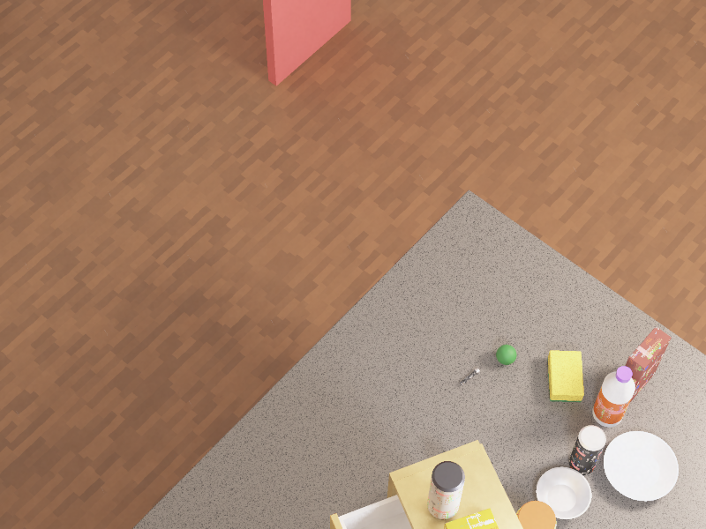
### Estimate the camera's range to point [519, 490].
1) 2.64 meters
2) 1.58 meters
1

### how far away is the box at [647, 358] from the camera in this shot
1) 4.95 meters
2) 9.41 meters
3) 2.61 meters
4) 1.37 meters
3

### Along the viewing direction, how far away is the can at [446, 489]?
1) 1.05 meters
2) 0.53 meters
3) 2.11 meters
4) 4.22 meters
3

